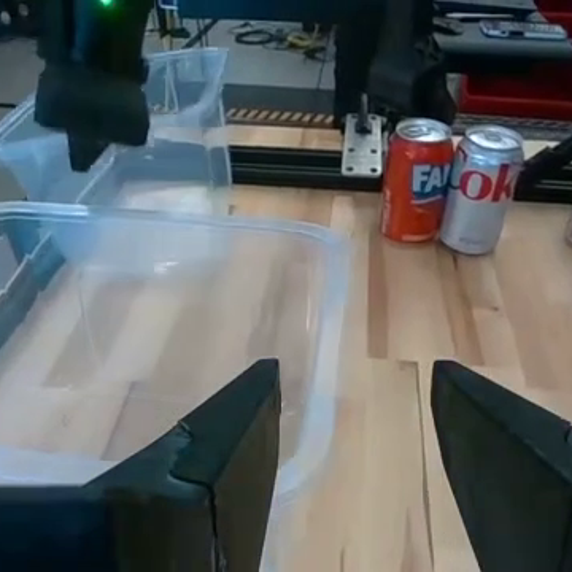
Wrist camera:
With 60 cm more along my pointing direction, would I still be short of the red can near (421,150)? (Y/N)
N

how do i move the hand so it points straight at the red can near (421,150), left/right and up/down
9.4 cm to the right, 1.5 cm up

